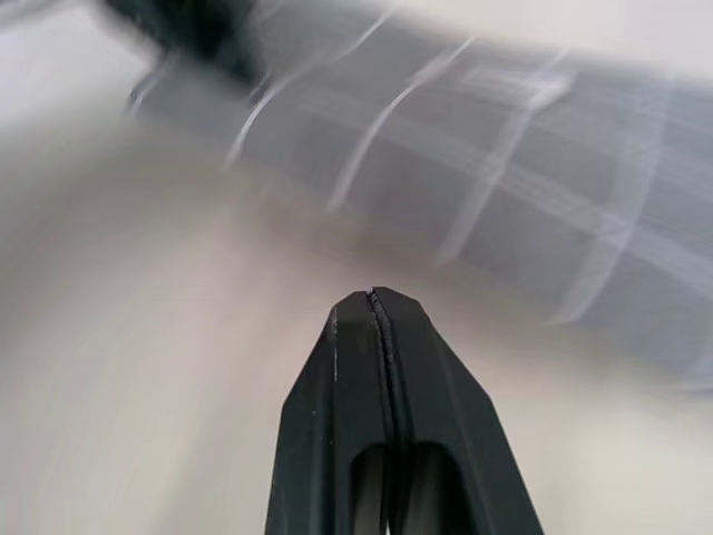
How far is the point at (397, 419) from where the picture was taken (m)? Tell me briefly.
Looks like 0.059 m.
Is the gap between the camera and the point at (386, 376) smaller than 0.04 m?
No
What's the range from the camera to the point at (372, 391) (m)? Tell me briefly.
Depth: 0.061 m.
